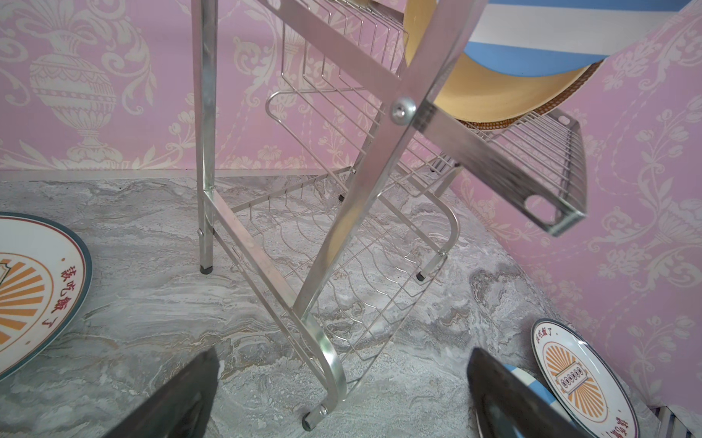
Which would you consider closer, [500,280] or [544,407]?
[544,407]

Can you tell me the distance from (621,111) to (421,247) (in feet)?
1.67

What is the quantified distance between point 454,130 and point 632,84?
746mm

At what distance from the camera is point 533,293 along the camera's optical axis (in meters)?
0.64

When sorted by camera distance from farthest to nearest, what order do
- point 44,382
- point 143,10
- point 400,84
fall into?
point 143,10, point 44,382, point 400,84

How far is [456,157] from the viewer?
10.6 cm

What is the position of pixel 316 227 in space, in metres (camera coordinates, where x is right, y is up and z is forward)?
(-0.068, -0.016, 0.501)

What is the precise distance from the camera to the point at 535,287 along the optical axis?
66.1 centimetres

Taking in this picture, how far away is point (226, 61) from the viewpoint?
393mm

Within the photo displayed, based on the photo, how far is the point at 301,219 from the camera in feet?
1.63

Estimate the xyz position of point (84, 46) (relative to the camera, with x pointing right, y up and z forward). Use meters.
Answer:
(-0.334, 0.202, 0.308)

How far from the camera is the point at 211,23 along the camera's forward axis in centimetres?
17.1

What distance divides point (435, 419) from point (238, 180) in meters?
0.49

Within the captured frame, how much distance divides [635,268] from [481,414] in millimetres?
753

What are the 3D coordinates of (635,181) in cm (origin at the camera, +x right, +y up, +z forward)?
(60.4, 7.4, 56.5)

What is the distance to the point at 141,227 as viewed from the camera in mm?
363

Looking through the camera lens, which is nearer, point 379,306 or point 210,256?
point 210,256

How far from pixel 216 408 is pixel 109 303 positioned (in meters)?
0.17

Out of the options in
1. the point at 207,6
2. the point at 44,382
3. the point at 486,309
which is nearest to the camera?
the point at 207,6

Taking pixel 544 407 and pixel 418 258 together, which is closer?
pixel 544 407

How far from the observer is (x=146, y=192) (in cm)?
40.3

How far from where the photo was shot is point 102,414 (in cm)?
23.5

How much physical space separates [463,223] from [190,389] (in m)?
0.75
